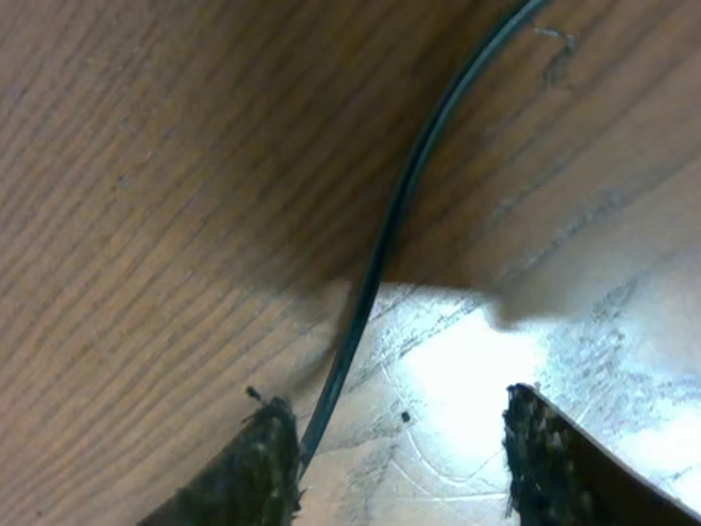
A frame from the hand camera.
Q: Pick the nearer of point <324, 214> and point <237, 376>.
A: point <324, 214>
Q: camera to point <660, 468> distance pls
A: 11.8 centimeters
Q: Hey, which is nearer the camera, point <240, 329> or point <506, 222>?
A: point <506, 222>
